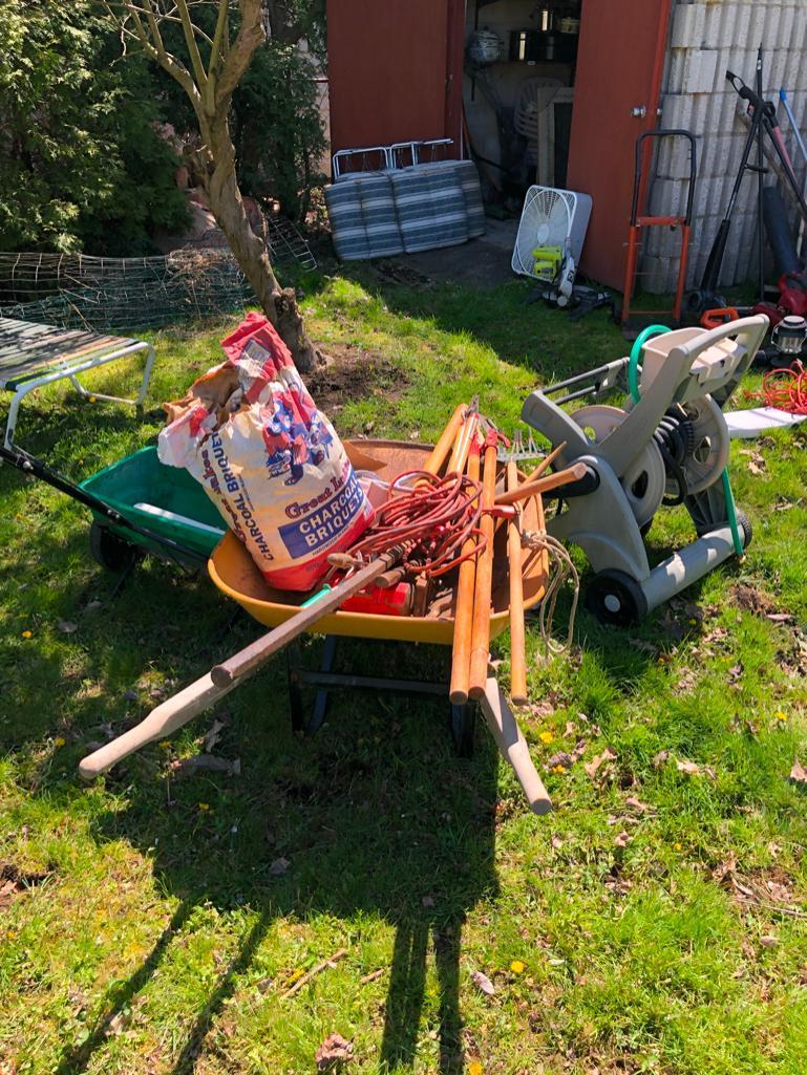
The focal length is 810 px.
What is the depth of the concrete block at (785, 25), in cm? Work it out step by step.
Opposite edges: (788, 6), (785, 49)
Real size ≈ 40.6 cm
Size in the image = √((788 - 785)² + (49 - 6)²) = 43 px
Depth = focal length · real size / size in the image = 810 · 40.6 / 43 = 764.8 cm
